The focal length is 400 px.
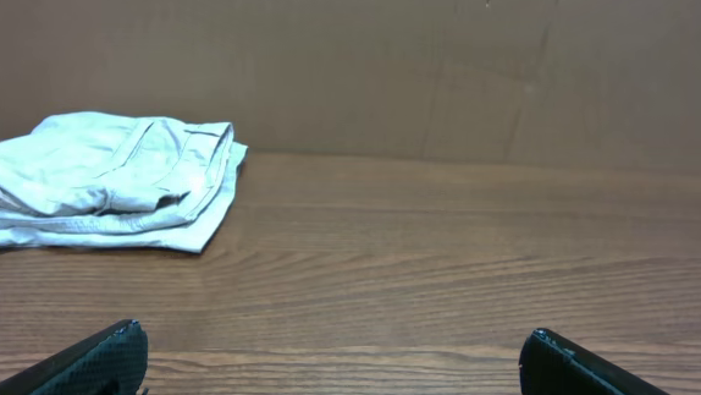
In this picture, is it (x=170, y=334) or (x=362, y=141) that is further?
(x=362, y=141)

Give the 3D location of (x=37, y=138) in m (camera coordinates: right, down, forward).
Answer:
(-0.396, -0.074, 0.484)

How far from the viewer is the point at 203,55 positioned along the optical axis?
543 millimetres

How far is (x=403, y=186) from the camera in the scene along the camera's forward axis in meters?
0.56

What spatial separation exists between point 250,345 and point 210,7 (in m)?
0.43

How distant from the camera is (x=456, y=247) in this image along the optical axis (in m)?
0.44

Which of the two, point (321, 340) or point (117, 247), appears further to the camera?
point (117, 247)

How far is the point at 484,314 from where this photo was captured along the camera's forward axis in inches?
13.90

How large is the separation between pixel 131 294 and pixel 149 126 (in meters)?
0.28

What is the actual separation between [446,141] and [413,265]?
303mm

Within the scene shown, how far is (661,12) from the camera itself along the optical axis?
0.58 m

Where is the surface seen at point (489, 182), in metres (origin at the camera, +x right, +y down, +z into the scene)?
(0.206, -0.022, 0.599)

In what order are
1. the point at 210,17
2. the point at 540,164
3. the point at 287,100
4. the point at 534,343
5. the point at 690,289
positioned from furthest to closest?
the point at 540,164 → the point at 287,100 → the point at 210,17 → the point at 690,289 → the point at 534,343

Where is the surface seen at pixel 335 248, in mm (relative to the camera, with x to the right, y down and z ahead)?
(-16, 53, 413)

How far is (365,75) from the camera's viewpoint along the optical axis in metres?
0.58

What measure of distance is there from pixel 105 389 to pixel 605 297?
43.9 centimetres

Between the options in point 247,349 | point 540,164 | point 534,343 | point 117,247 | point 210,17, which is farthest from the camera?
point 540,164

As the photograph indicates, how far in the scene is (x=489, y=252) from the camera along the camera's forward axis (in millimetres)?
440

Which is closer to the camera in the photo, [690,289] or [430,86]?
[690,289]

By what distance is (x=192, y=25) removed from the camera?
0.52 meters

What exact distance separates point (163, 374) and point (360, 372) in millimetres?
138

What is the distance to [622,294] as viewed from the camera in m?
0.40

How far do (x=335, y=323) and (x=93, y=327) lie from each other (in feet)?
0.61
